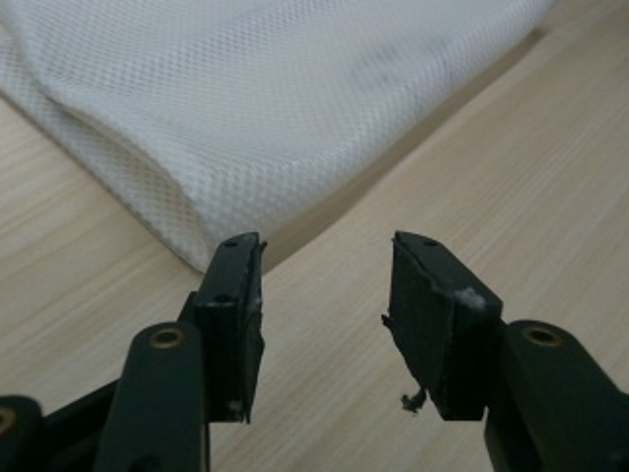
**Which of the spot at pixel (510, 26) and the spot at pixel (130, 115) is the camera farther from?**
The spot at pixel (510, 26)

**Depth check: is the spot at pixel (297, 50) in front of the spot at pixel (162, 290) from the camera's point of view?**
No

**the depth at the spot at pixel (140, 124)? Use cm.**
16.6 cm

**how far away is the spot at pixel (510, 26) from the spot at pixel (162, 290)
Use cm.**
26.2 cm

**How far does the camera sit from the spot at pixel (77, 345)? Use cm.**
14.3 cm

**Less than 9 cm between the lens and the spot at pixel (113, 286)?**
No

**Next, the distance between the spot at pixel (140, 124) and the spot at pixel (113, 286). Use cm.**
6.5 cm

